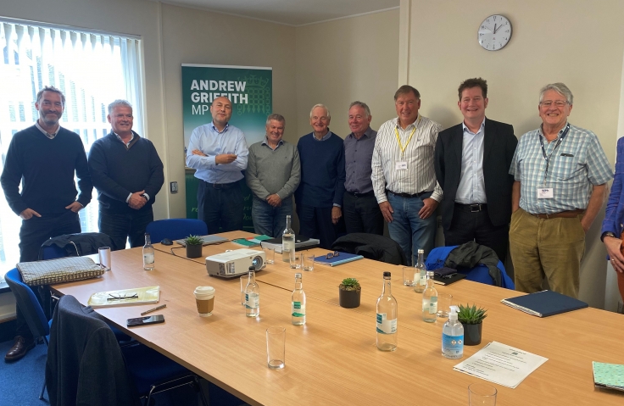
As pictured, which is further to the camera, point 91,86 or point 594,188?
point 91,86

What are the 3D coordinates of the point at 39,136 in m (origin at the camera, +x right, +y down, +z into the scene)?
(-2.27, -0.55, 4.20)

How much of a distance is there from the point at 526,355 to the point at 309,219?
12.0 ft

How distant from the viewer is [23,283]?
8.90 ft

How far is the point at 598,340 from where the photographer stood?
1919 mm

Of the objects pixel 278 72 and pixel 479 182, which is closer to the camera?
pixel 479 182

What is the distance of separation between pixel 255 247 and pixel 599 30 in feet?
10.2

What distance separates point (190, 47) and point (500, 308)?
180 inches

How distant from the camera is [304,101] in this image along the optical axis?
6630mm

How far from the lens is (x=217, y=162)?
5002 millimetres

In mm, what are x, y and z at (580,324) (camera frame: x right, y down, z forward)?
(1148, 519, 2094)

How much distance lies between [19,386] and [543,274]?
152 inches

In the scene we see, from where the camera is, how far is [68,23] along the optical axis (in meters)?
4.71

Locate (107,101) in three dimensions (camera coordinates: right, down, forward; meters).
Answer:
(-2.04, -1.01, 5.02)

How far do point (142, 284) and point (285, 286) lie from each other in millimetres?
792

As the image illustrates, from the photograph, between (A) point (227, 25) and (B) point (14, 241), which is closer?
(B) point (14, 241)

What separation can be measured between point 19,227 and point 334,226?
9.72 ft

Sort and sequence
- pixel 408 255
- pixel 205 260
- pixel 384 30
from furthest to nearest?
pixel 384 30
pixel 408 255
pixel 205 260

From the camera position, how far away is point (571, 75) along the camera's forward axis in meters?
4.00

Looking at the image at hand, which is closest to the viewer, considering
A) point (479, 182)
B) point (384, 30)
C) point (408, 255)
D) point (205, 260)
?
point (205, 260)

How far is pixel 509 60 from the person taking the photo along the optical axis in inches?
171

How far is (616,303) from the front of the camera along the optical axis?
408cm

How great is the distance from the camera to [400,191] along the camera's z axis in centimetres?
455
